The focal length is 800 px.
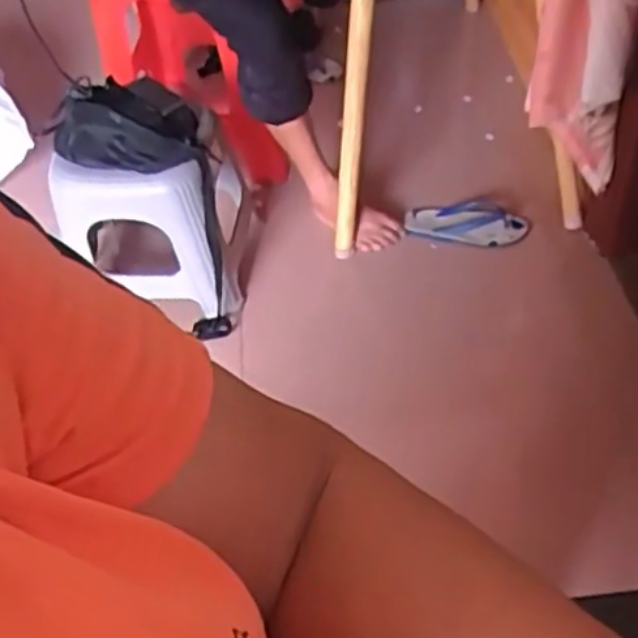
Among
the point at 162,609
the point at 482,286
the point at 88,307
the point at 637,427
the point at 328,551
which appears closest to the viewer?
the point at 162,609

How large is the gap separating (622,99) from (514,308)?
43.7cm

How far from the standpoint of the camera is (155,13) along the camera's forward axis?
1.814 m

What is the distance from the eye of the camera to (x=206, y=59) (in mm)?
1915

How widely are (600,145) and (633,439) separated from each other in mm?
497

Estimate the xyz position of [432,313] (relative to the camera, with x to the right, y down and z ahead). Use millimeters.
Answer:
(222, -10, 1538)

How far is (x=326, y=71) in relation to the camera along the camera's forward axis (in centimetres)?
195.5

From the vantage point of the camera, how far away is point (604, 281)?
1475mm

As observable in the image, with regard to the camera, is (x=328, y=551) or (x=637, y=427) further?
(x=637, y=427)

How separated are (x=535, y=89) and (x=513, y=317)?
1.374 feet

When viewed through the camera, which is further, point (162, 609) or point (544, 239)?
point (544, 239)

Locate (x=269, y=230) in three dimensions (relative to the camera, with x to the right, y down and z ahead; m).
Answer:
(-0.098, -0.181, 1.637)

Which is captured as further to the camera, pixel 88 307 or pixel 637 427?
pixel 637 427

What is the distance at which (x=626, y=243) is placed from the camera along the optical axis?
147.0cm

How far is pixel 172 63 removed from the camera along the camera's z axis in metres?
1.927

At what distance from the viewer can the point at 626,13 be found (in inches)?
43.23

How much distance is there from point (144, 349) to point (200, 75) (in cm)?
175.9

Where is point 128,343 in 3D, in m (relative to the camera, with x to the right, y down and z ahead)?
(-0.061, 0.008, 0.261)

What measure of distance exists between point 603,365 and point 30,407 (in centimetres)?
125.4

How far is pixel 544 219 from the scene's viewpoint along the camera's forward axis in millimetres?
1575

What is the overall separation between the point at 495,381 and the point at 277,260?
50.3 cm

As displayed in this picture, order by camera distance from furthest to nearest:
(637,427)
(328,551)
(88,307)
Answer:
(637,427) → (328,551) → (88,307)

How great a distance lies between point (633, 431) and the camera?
1.286 m
